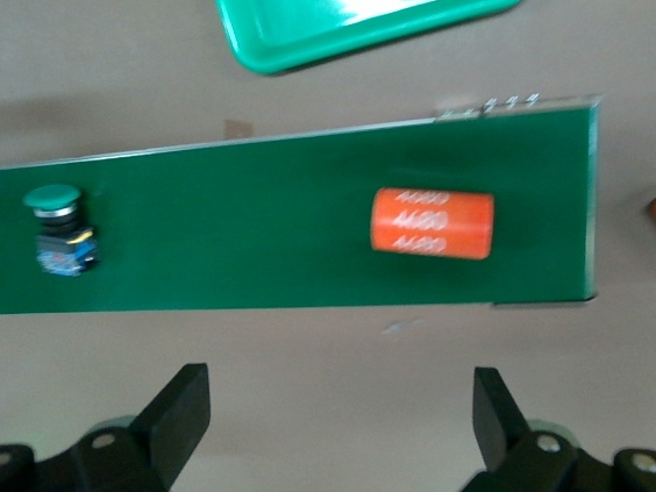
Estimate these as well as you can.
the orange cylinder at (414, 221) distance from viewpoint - 31.8 centimeters.
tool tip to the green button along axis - 24.1 centimeters.
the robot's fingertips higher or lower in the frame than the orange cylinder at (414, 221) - Lower.
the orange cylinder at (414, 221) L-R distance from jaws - Right 4.0 centimeters.
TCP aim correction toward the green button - Left 26.7 centimeters, up 4.9 centimeters.
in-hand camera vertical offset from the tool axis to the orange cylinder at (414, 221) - Up 3.7 centimeters.
